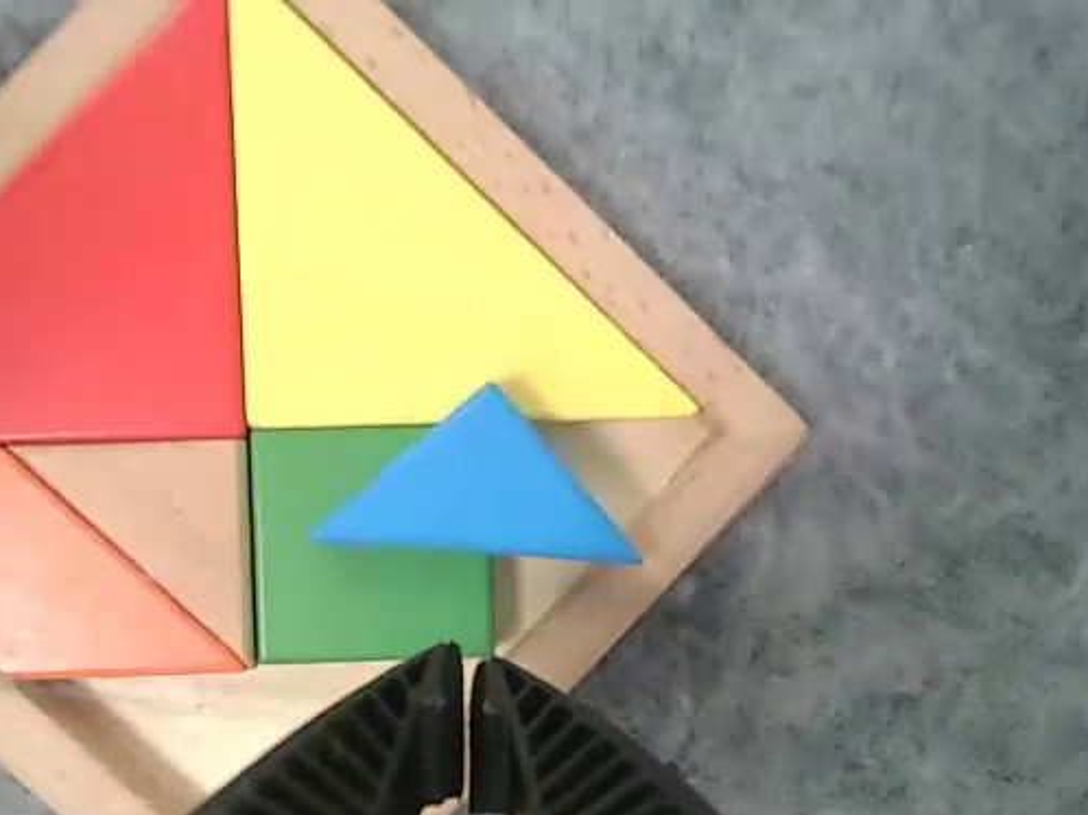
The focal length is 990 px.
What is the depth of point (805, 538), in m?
0.164
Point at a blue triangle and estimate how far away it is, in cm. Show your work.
Pixel: (475, 490)
Edges: (476, 551), (488, 385)
Size in the image = √((488 - 476)² + (551 - 385)²) = 166 px
Real size ≈ 2.4 cm
Depth = focal length · real size / size in the image = 990 · 2.4 / 166 = 14.3 cm
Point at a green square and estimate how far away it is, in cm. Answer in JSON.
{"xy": [368, 588], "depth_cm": 15.1}
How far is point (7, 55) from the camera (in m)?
0.154
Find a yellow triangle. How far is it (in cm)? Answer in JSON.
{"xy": [400, 241], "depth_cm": 15.0}
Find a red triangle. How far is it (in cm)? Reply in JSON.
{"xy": [62, 287], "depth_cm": 14.8}
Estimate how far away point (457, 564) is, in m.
0.152
